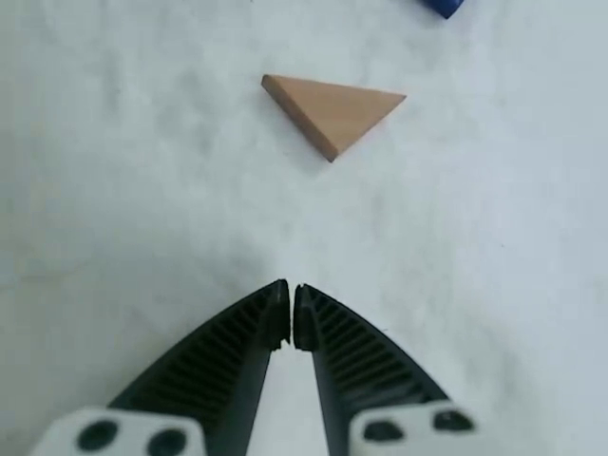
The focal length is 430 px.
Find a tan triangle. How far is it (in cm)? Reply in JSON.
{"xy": [332, 113], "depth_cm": 15.2}
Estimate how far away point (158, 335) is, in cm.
14.0
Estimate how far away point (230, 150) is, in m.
0.15
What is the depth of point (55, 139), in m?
0.14
